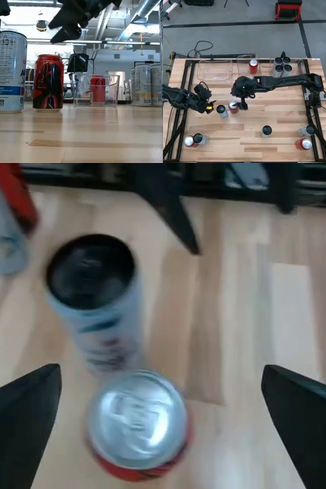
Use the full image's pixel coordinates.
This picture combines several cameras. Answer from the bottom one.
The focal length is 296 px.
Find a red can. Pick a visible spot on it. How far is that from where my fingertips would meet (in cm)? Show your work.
Where the fingertips would meet: pixel (164, 377), depth ≈ 10.9 cm
Red can: pixel (138, 424), depth ≈ 16.1 cm
Ahead = object depth − fingertip depth = 16.1 − 10.9 = 5.2 cm
Right of the fingertips ≈ -1.0 cm
Down from the fingertips ≈ 3.4 cm
Straight-line distance = √(ahead² + right² + down²) = √(5.2² + (-1.0)² + 3.4²) = 6.3 cm
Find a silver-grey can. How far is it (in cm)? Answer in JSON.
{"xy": [92, 299], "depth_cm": 16.6}
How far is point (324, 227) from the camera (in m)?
0.382
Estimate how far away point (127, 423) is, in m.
0.162
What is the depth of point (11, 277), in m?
0.368
